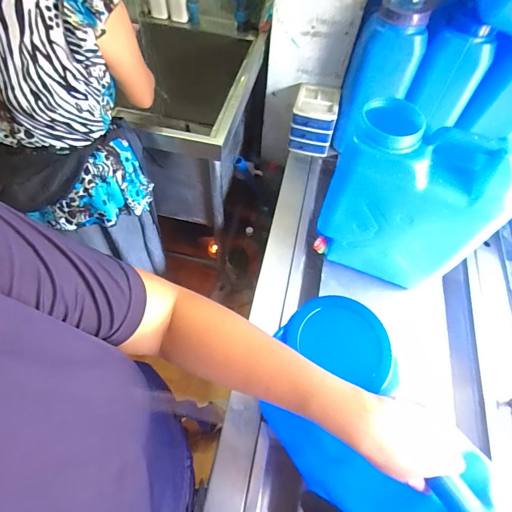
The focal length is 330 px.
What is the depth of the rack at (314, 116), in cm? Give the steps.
Edge pixels: (320, 85), (307, 154)
True size: about 23.7 cm
Apparent size = sqrt((320 - 307)^2 + (154 - 85)^2) = 70 px
Depth = focal length * true size / apparent size = 330 * 23.7 / 70 = 111.7 cm
